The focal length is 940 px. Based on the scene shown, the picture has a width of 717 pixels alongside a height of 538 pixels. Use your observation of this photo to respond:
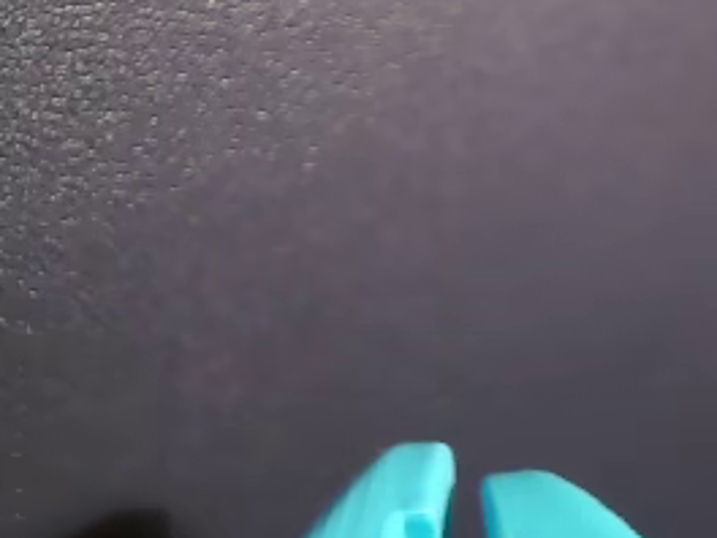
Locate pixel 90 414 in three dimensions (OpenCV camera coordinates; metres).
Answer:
(-0.039, 0.021, 0.140)

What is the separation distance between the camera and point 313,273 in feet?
0.49

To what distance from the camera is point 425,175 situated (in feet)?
0.50

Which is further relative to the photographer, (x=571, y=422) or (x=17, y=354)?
(x=571, y=422)

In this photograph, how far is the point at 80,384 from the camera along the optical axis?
13.7cm

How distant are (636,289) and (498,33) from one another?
0.07m

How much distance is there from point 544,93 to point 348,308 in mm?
50

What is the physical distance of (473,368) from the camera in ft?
0.58

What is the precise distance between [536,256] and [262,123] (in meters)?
0.06

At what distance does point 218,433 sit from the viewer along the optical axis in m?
0.15

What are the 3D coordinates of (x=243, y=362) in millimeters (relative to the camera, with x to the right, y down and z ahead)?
(-18, 15, 150)

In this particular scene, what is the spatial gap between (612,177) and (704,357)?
0.201 feet

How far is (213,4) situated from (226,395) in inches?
2.37

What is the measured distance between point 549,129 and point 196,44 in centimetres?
6.6

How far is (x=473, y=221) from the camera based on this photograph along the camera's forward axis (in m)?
0.16

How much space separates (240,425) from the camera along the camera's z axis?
0.15 m

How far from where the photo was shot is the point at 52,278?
130 mm

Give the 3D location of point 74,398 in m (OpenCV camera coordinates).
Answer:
(-0.040, 0.018, 0.137)

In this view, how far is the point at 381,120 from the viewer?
0.479ft
